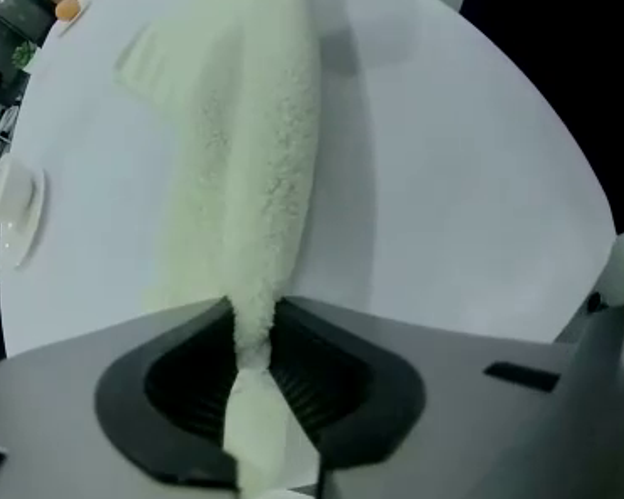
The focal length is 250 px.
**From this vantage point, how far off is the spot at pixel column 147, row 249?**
17.2 cm.

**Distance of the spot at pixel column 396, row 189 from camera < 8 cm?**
No.

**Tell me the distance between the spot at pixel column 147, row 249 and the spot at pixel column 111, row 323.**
7.3 cm.

